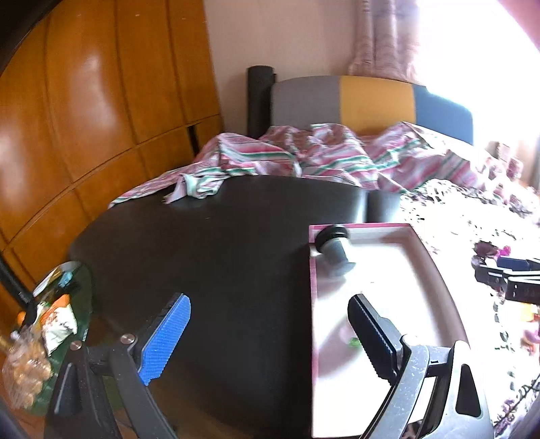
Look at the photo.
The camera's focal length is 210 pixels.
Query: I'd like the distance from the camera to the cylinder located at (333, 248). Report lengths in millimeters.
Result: ~265 millimeters
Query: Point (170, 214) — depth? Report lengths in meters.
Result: ~0.503 meters
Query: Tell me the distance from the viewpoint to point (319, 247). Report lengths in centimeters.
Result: ~28.3 centimeters
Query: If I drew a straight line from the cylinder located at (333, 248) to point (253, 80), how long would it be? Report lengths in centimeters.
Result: ~117.0 centimeters
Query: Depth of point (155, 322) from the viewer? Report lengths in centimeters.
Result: ~7.9 centimeters
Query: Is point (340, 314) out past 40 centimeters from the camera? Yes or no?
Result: no
